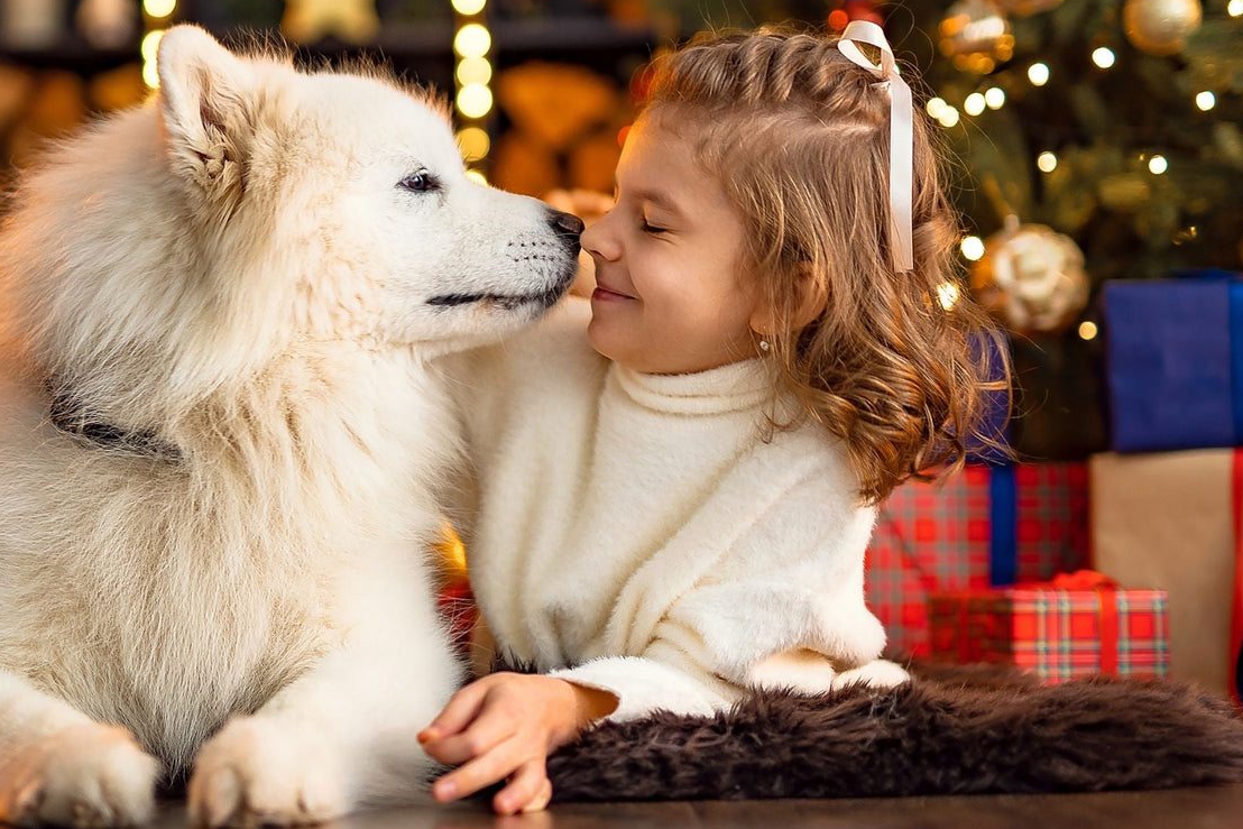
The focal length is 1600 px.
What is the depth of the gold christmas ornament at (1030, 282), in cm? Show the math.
Endpoints: (982, 255), (1085, 305)
Physical size ≈ 18.3 cm
Size in the image = √((1085 − 982)² + (305 − 255)²) = 114 px
Depth = focal length × physical size ÷ size in the image = 1600 × 18.3 ÷ 114 = 256.8 cm
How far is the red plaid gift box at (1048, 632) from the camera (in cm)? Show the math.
Endpoints: (929, 633), (1168, 620)
Physical size ≈ 31.5 cm
Size in the image = √((1168 − 929)² + (633 − 620)²) = 239 px
Depth = focal length × physical size ÷ size in the image = 1600 × 31.5 ÷ 239 = 210.9 cm
